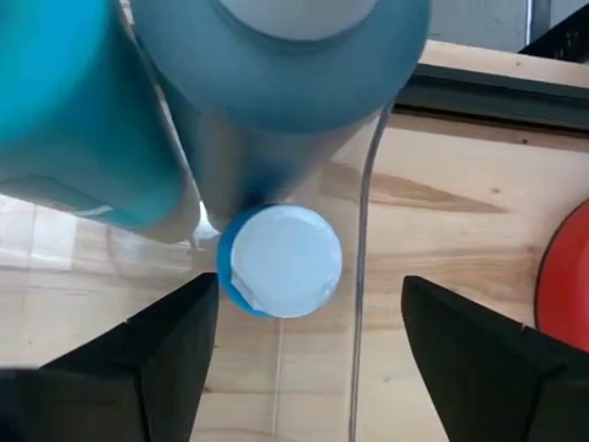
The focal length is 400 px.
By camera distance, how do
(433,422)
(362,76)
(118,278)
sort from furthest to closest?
(433,422) → (118,278) → (362,76)

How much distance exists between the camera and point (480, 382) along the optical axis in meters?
0.074

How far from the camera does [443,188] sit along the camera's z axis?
0.218 metres

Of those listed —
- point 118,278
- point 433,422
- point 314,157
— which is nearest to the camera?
point 314,157

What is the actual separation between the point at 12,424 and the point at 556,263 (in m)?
0.244

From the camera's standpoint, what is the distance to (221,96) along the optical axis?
0.060 meters

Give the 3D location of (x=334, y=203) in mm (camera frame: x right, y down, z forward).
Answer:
(20, -9, 207)

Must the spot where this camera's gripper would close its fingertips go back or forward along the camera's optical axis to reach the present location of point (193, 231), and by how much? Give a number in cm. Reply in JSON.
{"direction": "forward", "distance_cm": 8.3}

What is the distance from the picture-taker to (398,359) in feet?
0.673

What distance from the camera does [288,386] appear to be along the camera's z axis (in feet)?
0.637

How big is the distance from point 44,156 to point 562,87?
0.246m

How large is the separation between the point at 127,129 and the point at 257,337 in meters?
0.136

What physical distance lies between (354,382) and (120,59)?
0.596 feet

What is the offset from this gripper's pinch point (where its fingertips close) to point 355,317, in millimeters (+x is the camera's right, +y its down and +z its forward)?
(26, 30, 94)

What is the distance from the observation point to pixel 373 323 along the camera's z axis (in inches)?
8.05

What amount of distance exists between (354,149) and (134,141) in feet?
0.462

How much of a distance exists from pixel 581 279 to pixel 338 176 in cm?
13.1

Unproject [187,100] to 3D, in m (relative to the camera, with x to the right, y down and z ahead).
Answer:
(-0.017, -0.019, 0.062)

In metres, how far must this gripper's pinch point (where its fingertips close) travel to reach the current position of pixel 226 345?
0.099

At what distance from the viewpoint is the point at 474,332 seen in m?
0.075

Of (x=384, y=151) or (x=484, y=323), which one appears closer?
(x=484, y=323)

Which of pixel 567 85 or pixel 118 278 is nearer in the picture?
pixel 118 278

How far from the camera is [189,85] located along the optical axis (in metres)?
0.060

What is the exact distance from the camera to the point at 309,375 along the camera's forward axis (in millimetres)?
197

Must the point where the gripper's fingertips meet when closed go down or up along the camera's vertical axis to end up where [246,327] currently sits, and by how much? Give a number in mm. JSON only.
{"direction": "down", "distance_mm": 33}

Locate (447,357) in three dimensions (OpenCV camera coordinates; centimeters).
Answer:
(3.2, 2.9, 8.5)

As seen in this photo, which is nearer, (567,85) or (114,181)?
(114,181)
